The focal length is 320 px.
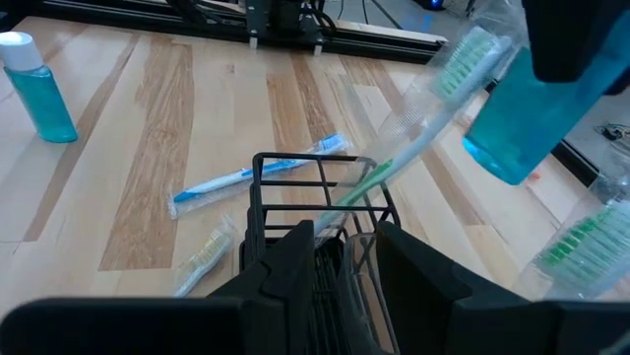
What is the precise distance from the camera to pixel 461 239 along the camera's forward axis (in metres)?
0.30

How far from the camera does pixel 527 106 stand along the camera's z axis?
0.10m

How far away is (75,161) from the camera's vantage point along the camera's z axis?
27.7cm

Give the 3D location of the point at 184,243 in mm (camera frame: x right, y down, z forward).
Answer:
(-100, 49, 243)

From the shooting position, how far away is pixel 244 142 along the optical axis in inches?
13.44

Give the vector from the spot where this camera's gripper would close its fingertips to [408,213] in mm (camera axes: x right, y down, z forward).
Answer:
(80, 15, 204)

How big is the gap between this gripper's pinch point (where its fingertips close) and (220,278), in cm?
15.2

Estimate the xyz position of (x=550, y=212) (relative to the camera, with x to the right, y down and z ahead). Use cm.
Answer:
(26.8, 3.8, 36.0)

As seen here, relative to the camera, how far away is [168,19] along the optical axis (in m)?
0.48

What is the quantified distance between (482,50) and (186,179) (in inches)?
9.93

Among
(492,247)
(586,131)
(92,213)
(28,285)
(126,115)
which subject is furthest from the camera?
(586,131)

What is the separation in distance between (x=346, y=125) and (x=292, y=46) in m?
0.21

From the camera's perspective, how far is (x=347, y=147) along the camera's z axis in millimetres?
371

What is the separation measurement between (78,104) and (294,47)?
1.075 ft

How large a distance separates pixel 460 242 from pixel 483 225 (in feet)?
0.14

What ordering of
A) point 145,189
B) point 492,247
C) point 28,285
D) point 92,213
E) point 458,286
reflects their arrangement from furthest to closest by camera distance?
point 492,247, point 145,189, point 92,213, point 28,285, point 458,286

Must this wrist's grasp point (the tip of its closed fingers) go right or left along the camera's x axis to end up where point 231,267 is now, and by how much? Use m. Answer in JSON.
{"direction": "left", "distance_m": 0.072}

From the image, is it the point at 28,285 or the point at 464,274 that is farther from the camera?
the point at 28,285

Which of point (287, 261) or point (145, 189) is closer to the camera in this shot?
point (287, 261)

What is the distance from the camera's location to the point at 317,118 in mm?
401

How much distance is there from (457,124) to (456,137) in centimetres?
3.7

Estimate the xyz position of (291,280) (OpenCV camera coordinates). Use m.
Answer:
(-0.005, 0.021, 0.065)

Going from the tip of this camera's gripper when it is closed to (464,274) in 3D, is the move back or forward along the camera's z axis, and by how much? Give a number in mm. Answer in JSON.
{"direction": "back", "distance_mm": 43}

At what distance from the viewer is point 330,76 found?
49.4 centimetres

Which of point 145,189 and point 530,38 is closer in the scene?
point 530,38

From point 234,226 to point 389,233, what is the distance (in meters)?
0.19

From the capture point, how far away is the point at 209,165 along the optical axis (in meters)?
0.31
